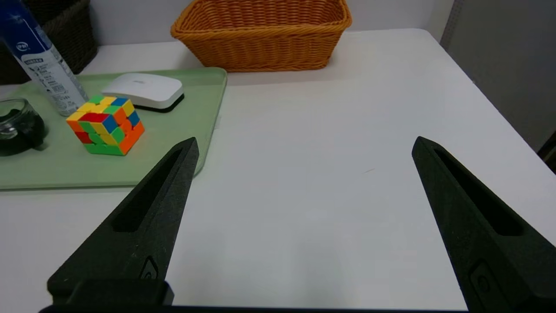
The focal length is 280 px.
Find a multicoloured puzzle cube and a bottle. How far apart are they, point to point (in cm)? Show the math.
Multicoloured puzzle cube: pixel (105, 123), depth ≈ 33.6 cm
Bottle: pixel (26, 39), depth ≈ 36.5 cm
Difference across the image ≈ 16.6 cm
Depth difference = 36.5 − 33.6 = 2.9 cm
Total distance = √(difference across the image² + depth difference²) = √(16.6² + 2.9²) = 16.9 cm
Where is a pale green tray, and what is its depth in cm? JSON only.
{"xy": [61, 166], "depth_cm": 36.6}
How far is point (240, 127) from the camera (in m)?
0.402
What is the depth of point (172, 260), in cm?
26.8
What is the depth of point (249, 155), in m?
0.362
